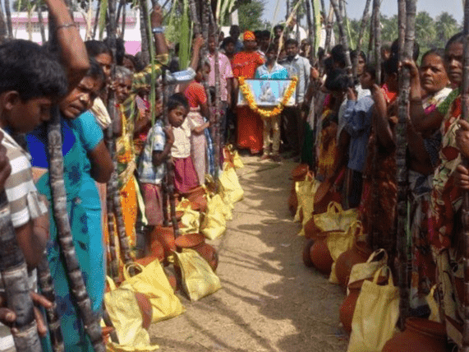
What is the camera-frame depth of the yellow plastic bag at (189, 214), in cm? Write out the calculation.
Edge pixels: (185, 198), (191, 233)
True size across the view ≈ 30.9 cm
Size in pixels = √((191 − 185)² + (233 − 198)²) = 36 px
Focal length ≈ 650 px
Distance = focal length × true size / size in pixels = 650 × 30.9 / 36 = 557.9 cm
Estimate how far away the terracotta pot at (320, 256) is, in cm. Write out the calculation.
Edge pixels: (320, 235), (329, 274)
True size across the view ≈ 29.8 cm
Size in pixels = √((329 − 320)² + (274 − 235)²) = 40 px
Distance = focal length × true size / size in pixels = 650 × 29.8 / 40 = 484.2 cm
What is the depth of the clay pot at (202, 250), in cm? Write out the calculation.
Edge pixels: (175, 238), (218, 262)
True size across the view ≈ 36.2 cm
Size in pixels = √((218 − 175)² + (262 − 238)²) = 49 px
Distance = focal length × true size / size in pixels = 650 × 36.2 / 49 = 480.2 cm
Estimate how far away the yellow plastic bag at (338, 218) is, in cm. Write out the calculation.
Edge pixels: (313, 217), (358, 216)
True size across the view ≈ 33.8 cm
Size in pixels = √((358 − 313)² + (217 − 216)²) = 45 px
Distance = focal length × true size / size in pixels = 650 × 33.8 / 45 = 488.2 cm
